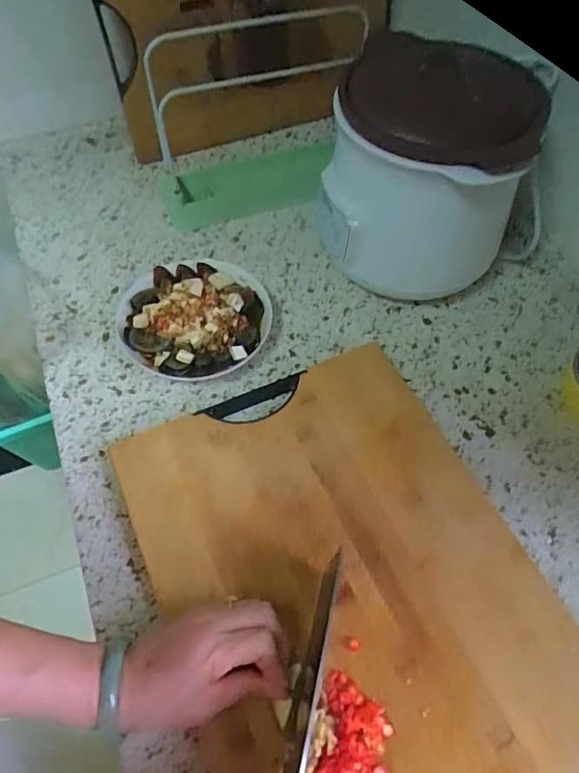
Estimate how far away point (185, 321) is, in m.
0.562
